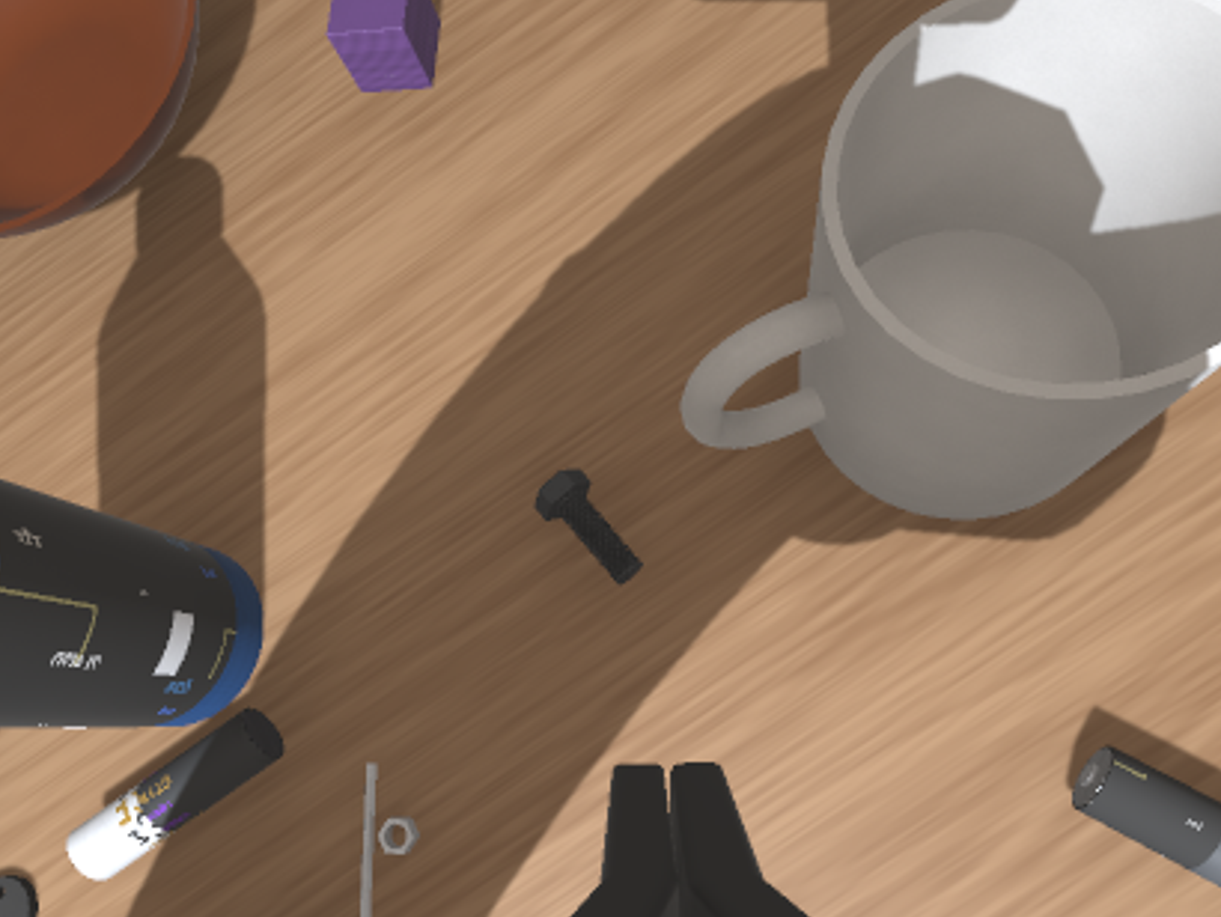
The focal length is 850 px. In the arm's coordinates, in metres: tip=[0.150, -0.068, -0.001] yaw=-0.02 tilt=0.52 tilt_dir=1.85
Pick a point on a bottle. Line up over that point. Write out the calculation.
Bottle: pixel (25, 605)
Spot straight below the gripper: (701, 780)
Error right in the image ≈ -0.138 m
Error up in the image ≈ 0.042 m
Image right, in the arm's axes = (cos(yaw), sin(yaw)) = (cos(-0.02), sin(-0.02)) = (1.000, -0.020)
Image up, in the arm's axes = (-sin(yaw), cos(yaw)) = (0.020, 1.000)
Move = error right · image right + error up · image up = -0.138 · (1.000, -0.020) + 0.042 · (0.020, 1.000) = (-0.137, 0.045) m
Target = tip + move = (0.150, -0.068) + (-0.137, 0.045) = (0.013, -0.023) m
Length of the move = √((-0.137)² + 0.045²) = 0.144 m
Lined up already (within 0.02 m)? 0.144 ≥ 0.02, so no
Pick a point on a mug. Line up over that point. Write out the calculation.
Mug: pixel (1037, 242)
Spot straight below the gripper: (701, 780)
Error right in the image ≈ 0.103 m
Error up in the image ≈ 0.151 m
Image right, in the arm's axes = (cos(yaw), sin(yaw)) = (cos(-0.02), sin(-0.02)) = (1.000, -0.020)
Image up, in the arm's axes = (-sin(yaw), cos(yaw)) = (0.020, 1.000)
Move = error right · image right + error up · image up = 0.103 · (1.000, -0.020) + 0.151 · (0.020, 1.000) = (0.106, 0.149) m
Target = tip + move = (0.150, -0.068) + (0.106, 0.149) = (0.256, 0.081) m
Length of the move = √(0.106² + 0.149²) = 0.183 m
Lined up already (within 0.02 m)? 0.183 ≥ 0.02, so no
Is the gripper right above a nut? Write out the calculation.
Nut: pixel (388, 841)
Spot straight below the gripper: (701, 780)
Error right in the image ≈ -0.092 m
Error up in the image ≈ -0.017 m
Image right, in the arm's axes = (cos(yaw), sin(yaw)) = (cos(-0.02), sin(-0.02)) = (1.000, -0.020)
Image up, in the arm's axes = (-sin(yaw), cos(yaw)) = (0.020, 1.000)
Move = error right · image right + error up · image up = -0.092 · (1.000, -0.020) + (-0.017) · (0.020, 1.000) = (-0.092, -0.015) m
Target = tip + move = (0.150, -0.068) + (-0.092, -0.015) = (0.058, -0.083) m
Length of the move = √((-0.092)² + (-0.015)²) = 0.093 m
Lined up (within 0.02 m)? 0.093 ≥ 0.02, so no
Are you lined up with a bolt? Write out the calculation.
Bolt: pixel (585, 522)
Spot straight below the gripper: (701, 780)
Error right in the image ≈ -0.029 m
Error up in the image ≈ 0.073 m
Image right, in the arm's axes = (cos(yaw), sin(yaw)) = (cos(-0.02), sin(-0.02)) = (1.000, -0.020)
Image up, in the arm's axes = (-sin(yaw), cos(yaw)) = (0.020, 1.000)
Move = error right · image right + error up · image up = -0.029 · (1.000, -0.020) + 0.073 · (0.020, 1.000) = (-0.028, 0.074) m
Target = tip + move = (0.150, -0.068) + (-0.028, 0.074) = (0.122, 0.006) m
Length of the move = √((-0.028)² + 0.074²) = 0.079 m
Lined up (within 0.02 m)? 0.079 ≥ 0.02, so no
